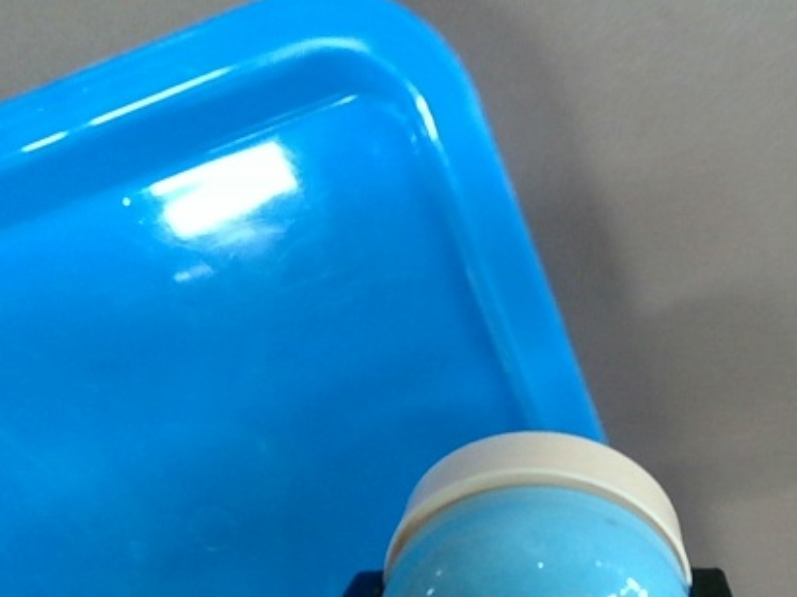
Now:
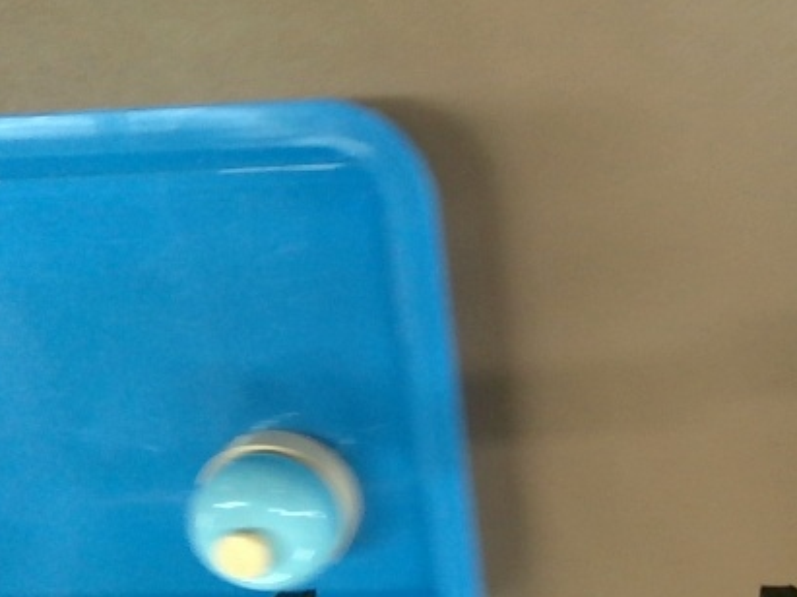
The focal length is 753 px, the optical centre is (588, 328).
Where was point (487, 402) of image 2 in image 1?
[617, 373]
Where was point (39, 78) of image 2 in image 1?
out of view
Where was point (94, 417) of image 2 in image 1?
[135, 530]
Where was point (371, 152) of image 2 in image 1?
[370, 40]
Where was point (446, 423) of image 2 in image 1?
[575, 405]
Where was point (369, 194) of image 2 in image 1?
[389, 132]
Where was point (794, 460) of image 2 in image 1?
out of view
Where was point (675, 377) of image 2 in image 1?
out of view
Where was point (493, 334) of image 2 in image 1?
[601, 277]
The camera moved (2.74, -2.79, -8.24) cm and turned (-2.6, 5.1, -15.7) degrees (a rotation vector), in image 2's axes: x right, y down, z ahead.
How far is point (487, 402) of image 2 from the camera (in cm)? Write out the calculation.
In image 1: (617, 373)
Lens distortion: small
Corrected for the turn = (617, 373) rotated by (2.6, -5.1, 15.7) degrees = (542, 336)
Shift in y = 336 - 402 = -66 px
Pixels from centre = 336 - 328 = 8 px
Depth = (focal length * move down - pixels from centre * move ahead) / shift = (753 * (-2.79) - 8 * (-8.24)) / (-66) = (-2100.87 - (-65.92)) / (-66) = -2034.95 / (-66) = 30.8 cm
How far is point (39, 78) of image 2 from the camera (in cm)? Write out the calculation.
In image 1: out of view, so can't triangulate
Depth ~ 27.2 cm
